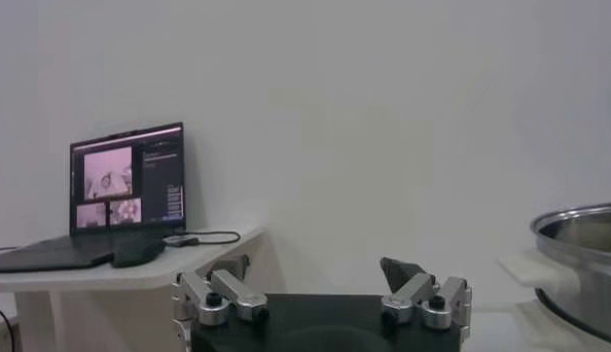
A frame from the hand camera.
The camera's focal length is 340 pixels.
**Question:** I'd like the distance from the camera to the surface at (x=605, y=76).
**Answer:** Roughly 0.574 meters.

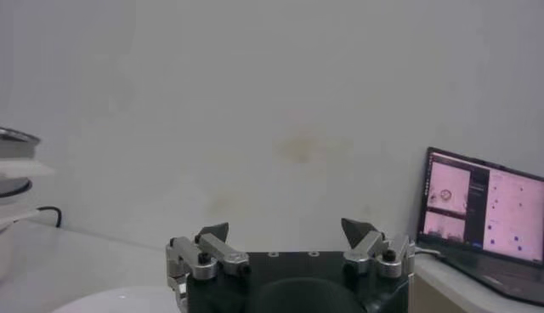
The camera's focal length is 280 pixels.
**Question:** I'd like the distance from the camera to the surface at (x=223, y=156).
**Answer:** Roughly 0.691 meters.

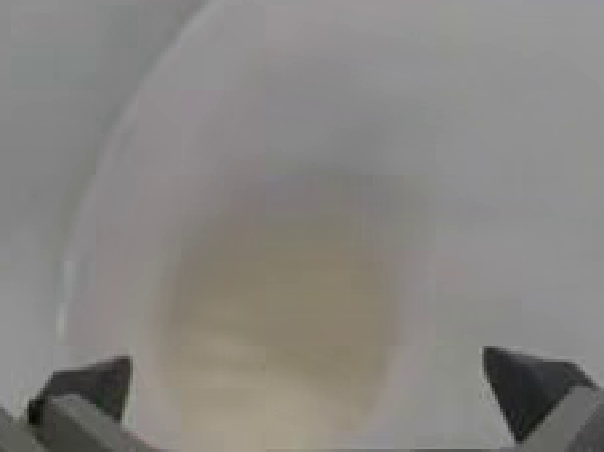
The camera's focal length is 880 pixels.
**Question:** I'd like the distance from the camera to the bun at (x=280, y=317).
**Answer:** Roughly 0.314 meters.

